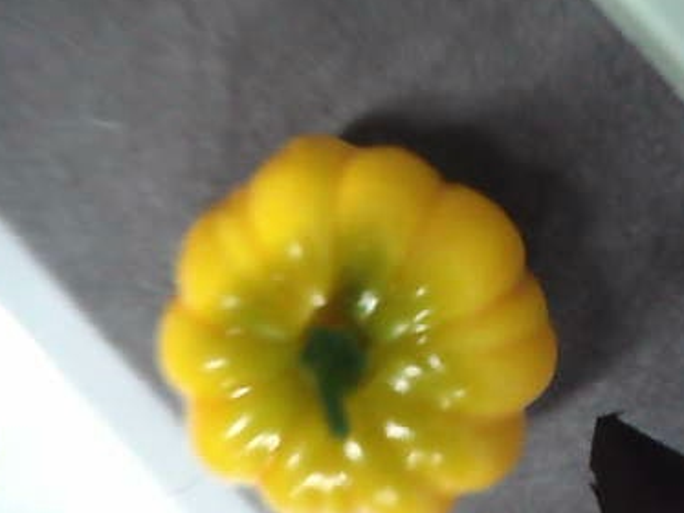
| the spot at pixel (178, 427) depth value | 220 mm. |
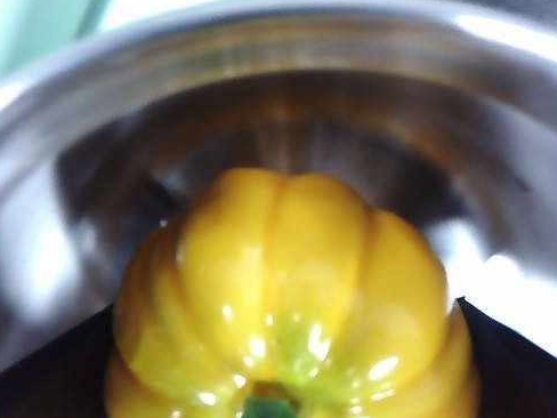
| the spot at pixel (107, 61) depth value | 105 mm. |
